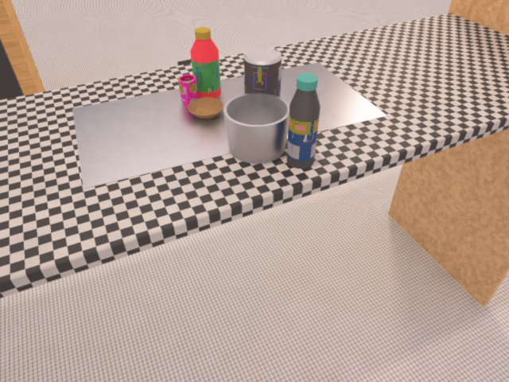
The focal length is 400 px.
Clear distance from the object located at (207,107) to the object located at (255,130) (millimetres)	66
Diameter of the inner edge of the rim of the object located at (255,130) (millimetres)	99
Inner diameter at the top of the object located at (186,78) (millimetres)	27
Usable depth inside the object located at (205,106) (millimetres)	12
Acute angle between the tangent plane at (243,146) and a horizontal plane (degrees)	85
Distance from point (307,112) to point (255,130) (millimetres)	83
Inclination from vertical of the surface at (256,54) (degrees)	90
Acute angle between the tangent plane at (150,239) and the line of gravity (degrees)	0
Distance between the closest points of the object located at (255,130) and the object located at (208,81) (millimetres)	139
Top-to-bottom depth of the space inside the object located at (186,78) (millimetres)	49
